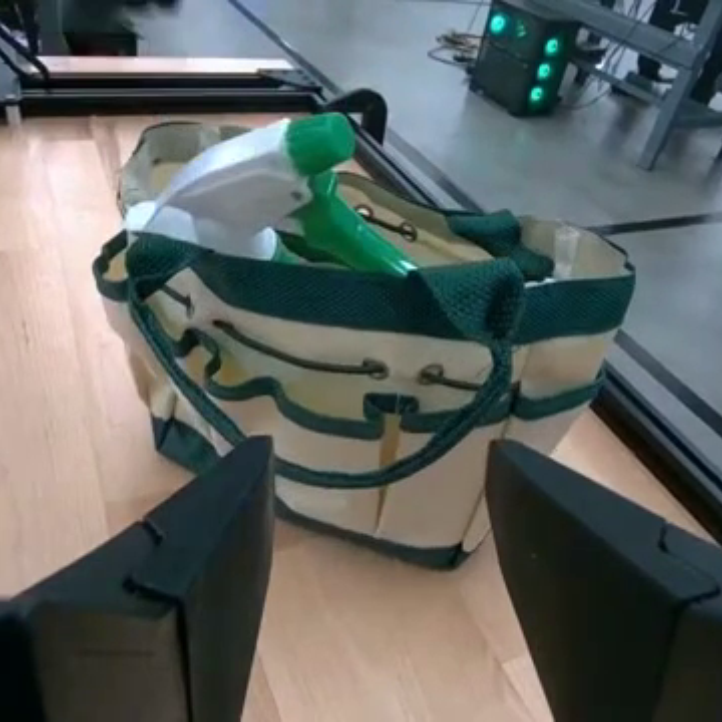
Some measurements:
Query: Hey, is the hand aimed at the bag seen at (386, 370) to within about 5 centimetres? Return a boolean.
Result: True
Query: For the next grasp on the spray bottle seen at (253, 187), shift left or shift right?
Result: Left.
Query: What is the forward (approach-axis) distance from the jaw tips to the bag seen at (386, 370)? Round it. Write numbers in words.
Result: Thirteen centimetres.
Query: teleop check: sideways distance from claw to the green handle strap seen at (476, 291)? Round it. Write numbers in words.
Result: Right four centimetres.
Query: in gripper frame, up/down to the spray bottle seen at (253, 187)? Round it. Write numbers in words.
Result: Up three centimetres.
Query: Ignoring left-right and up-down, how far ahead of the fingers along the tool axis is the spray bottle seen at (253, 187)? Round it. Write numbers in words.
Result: Fourteen centimetres.
